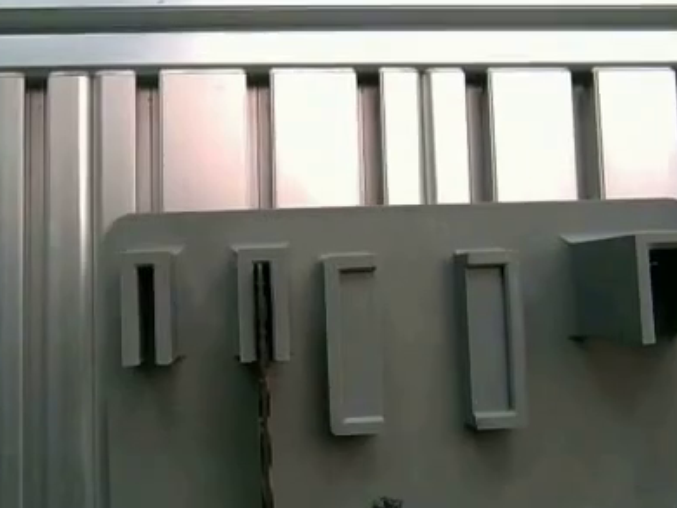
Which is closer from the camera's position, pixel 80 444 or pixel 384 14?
pixel 80 444

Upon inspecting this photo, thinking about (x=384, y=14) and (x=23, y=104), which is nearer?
(x=23, y=104)

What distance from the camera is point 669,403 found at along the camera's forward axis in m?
0.26

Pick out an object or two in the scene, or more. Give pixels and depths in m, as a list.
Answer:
- slotted grey block (261, 307): 0.214 m

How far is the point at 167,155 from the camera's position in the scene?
0.776 ft

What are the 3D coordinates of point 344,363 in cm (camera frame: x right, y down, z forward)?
(0.1, 3.6, 22.9)

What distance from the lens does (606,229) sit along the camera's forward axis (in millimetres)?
257

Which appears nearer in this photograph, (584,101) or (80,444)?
(80,444)

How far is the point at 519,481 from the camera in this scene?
0.808 feet

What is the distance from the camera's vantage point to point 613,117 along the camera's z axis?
26.5 cm

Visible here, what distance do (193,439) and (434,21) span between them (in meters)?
0.17

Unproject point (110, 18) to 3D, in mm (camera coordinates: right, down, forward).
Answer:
(-81, -85, 236)

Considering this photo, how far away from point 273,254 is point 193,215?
34mm

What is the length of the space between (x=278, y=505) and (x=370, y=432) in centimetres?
4.1

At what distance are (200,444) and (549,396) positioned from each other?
121 millimetres

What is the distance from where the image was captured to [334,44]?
248mm

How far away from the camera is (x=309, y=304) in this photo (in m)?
0.23

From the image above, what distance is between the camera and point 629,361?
10.05 inches
